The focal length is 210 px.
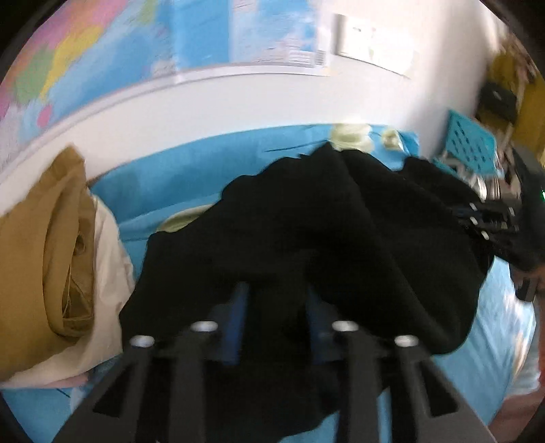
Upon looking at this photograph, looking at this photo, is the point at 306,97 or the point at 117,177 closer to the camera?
the point at 117,177

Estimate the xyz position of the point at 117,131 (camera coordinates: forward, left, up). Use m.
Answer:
(0.187, 0.192, 0.122)

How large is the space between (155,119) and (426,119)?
0.666m

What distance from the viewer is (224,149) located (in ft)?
0.862

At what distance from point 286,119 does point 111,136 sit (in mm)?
252

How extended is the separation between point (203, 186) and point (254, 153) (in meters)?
0.086

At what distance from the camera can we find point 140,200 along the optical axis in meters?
0.228

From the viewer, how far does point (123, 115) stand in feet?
0.584

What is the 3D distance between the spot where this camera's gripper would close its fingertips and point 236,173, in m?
0.192

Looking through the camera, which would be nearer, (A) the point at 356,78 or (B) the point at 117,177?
(B) the point at 117,177

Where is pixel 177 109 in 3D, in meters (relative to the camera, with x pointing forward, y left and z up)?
(0.211, 0.117, 0.151)

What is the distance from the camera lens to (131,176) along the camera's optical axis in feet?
0.715

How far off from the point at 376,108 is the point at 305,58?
0.664 feet

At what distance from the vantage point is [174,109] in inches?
8.21

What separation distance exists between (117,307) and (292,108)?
330mm

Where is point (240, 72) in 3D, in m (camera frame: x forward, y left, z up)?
(0.210, 0.040, 0.202)

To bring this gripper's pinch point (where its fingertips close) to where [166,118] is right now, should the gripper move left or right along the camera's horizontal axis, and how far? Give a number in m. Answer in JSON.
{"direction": "left", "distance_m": 0.132}

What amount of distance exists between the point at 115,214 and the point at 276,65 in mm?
291

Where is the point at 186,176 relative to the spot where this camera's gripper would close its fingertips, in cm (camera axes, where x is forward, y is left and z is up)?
(11.9, 11.0, 10.4)

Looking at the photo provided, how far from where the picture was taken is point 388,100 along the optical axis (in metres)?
0.332

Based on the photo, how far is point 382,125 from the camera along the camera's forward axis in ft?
1.227

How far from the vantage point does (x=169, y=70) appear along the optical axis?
16.8 cm

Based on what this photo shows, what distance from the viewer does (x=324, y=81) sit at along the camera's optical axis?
26.3cm
